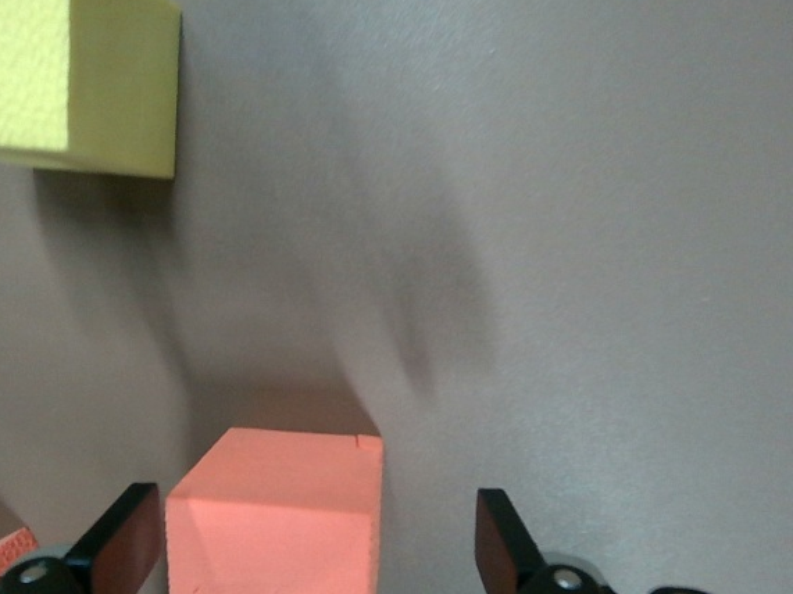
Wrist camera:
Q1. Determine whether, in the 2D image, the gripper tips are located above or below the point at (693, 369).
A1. Below.

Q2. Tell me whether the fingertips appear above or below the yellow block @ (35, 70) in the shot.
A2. Below.

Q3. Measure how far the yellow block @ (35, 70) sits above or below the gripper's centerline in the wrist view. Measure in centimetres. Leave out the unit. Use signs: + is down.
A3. -12.7

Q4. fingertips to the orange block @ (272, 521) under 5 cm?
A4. Yes.

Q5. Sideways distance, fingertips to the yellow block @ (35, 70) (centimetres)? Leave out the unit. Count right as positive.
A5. -7.2

